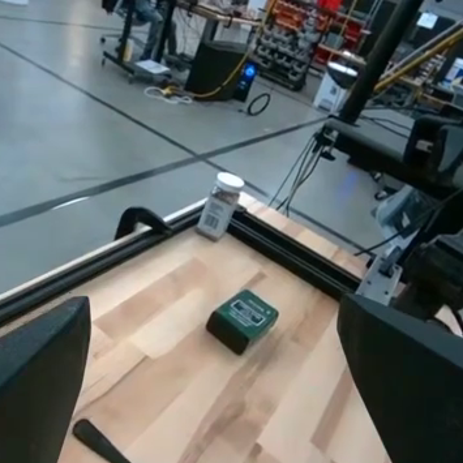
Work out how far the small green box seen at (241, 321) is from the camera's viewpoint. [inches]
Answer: Close to 20.5 in.
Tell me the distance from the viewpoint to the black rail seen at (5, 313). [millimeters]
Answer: Close to 449 mm.
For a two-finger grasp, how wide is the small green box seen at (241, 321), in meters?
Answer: Maybe 0.062 m.
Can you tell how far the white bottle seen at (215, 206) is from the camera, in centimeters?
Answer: Roughly 68.8 cm.
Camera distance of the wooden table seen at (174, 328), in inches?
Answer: I'd estimate 20.5 in.
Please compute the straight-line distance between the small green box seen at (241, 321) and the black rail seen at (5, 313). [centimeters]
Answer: Roughly 27.2 cm in a straight line.
